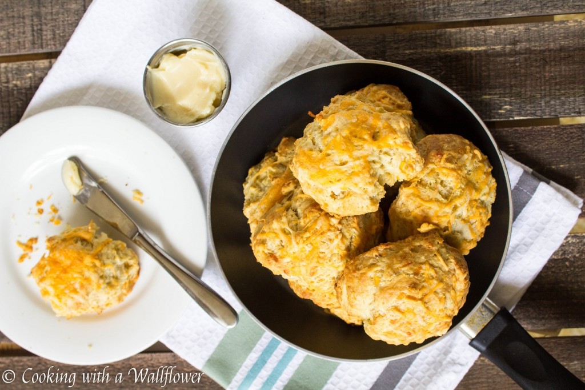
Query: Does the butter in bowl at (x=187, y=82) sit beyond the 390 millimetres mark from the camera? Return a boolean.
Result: True
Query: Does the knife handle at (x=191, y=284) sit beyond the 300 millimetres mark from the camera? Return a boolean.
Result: True
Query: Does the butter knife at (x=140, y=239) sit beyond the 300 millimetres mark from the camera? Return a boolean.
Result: True
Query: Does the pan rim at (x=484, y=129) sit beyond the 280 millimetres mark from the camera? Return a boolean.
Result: True
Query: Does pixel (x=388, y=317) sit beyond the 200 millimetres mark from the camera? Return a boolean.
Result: True
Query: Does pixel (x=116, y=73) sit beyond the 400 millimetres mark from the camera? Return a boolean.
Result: True
